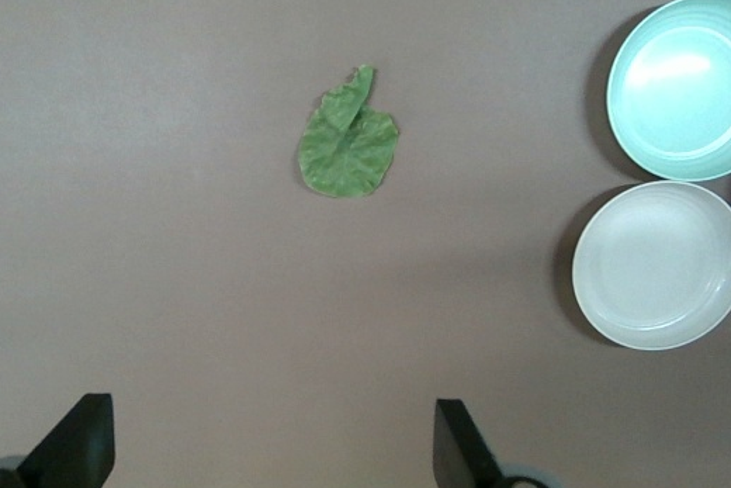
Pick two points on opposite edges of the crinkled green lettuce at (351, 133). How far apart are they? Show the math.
True size ≈ 10.3 cm
Opposite edges: (312, 112), (392, 156)
Size in the image = √((392 - 312)² + (156 - 112)²) = 91 px
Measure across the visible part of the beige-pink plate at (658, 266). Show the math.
True size ≈ 19.6 cm
Opposite edges: (660, 182), (660, 349)
Size in the image = 349 - 182 = 167 px
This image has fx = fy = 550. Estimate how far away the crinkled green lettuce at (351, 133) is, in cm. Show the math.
Depth = focal length × true size / size in the image = 550 × 10.3 / 91 = 62.3 cm
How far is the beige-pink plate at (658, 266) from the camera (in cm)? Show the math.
Depth = focal length × true size / size in the image = 550 × 19.6 / 167 = 64.6 cm
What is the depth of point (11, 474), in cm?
11.1
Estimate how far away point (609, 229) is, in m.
0.621
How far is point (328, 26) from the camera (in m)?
0.600
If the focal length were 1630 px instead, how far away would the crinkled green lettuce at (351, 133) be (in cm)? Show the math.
Depth = focal length × true size / size in the image = 1630 × 10.3 / 91 = 184.5 cm
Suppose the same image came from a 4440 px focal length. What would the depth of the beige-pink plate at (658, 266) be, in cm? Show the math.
Depth = focal length × true size / size in the image = 4440 × 19.6 / 167 = 521.1 cm
